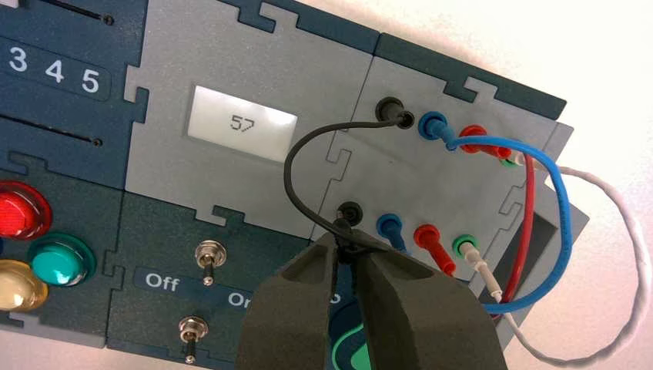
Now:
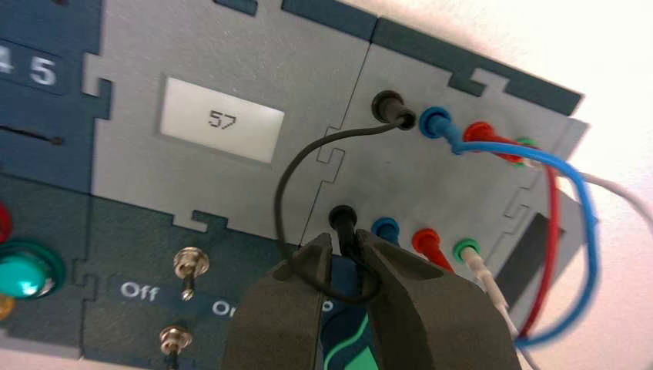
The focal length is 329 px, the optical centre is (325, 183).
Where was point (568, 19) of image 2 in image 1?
[550, 34]
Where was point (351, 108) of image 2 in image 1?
[357, 112]
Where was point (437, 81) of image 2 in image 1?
[434, 88]
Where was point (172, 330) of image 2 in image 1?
[191, 320]
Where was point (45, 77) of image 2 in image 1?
[91, 86]
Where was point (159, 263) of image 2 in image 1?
[181, 255]
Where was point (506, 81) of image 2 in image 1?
[496, 88]
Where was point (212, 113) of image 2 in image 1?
[234, 117]
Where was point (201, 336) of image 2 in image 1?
[217, 327]
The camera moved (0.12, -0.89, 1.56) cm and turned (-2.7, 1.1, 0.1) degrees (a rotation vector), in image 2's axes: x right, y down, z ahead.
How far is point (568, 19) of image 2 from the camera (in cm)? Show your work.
Same point in image 1: (550, 34)
Lens distortion: small
With the camera's turn undone = (550, 34) rotated by (2.7, -1.1, -0.1) degrees = (546, 17)
Parallax in x = 546 - 568 = -22 px
Pixels from centre = 546 - 325 = 221 px
Depth = (focal length × move right - pixels from centre × move ahead) / parallax = (329 × 0.12 - 221 × 1.56) / (-22) = (39.48 - 344.76) / (-22) = -305.28 / (-22) = 13.9 cm
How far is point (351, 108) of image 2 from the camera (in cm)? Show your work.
Same point in image 1: (357, 112)
Lens distortion: small
With the camera's turn undone = (357, 112) rotated by (2.7, -1.1, -0.1) degrees = (351, 96)
Parallax in y = 96 - 108 = -12 px
Pixels from centre = 96 - 183 = -87 px
Depth = (focal length × move down - pixels from centre × move ahead) / parallax = (329 × (-0.89) - (-87) × 1.56) / (-12) = (-292.81 - (-135.72)) / (-12) = -157.09 / (-12) = 13.1 cm
